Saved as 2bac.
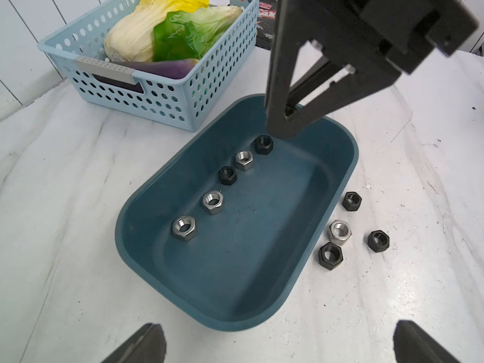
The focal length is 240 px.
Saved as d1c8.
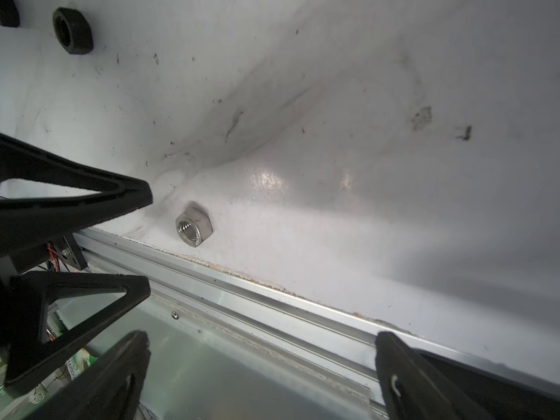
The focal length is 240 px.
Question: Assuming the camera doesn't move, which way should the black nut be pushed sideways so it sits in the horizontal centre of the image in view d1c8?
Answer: right

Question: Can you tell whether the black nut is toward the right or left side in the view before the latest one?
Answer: right

